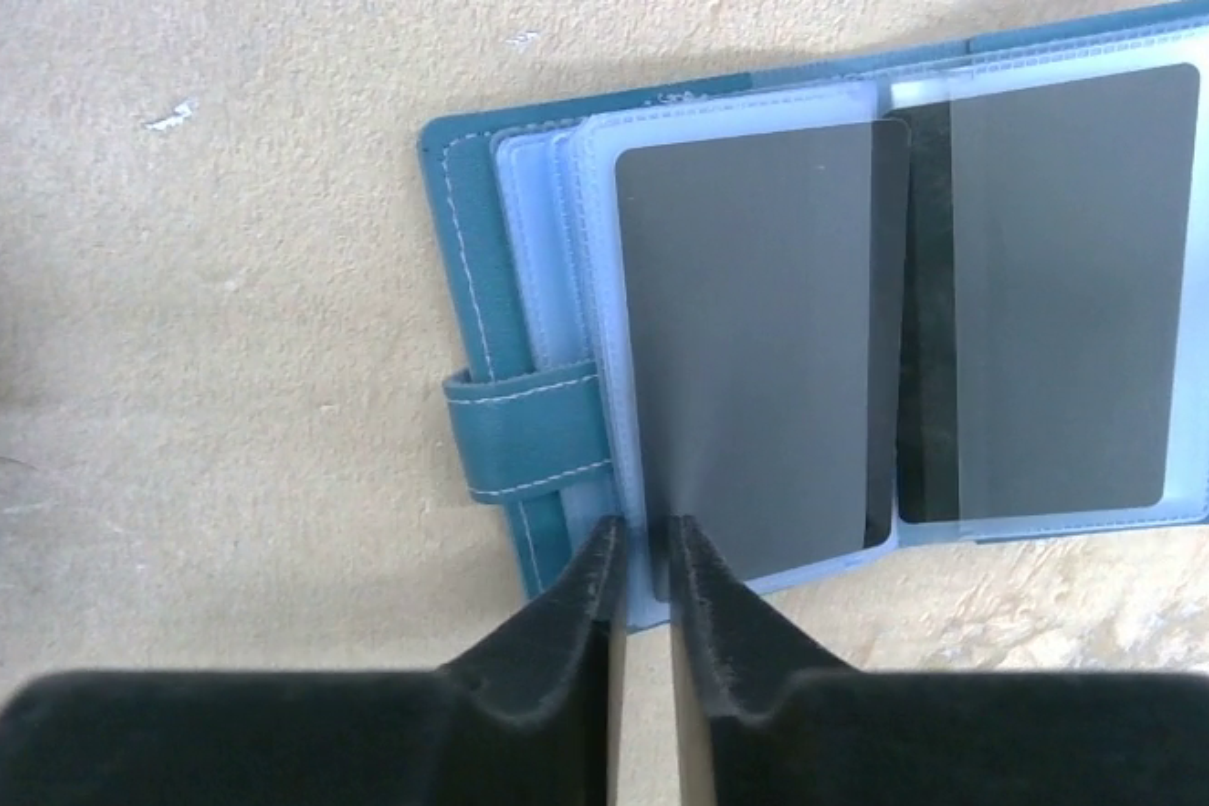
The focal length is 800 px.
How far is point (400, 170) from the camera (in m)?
0.13
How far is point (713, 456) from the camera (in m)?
0.15
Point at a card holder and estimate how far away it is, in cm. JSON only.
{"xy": [1083, 300], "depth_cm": 14.8}
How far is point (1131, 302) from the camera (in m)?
0.15
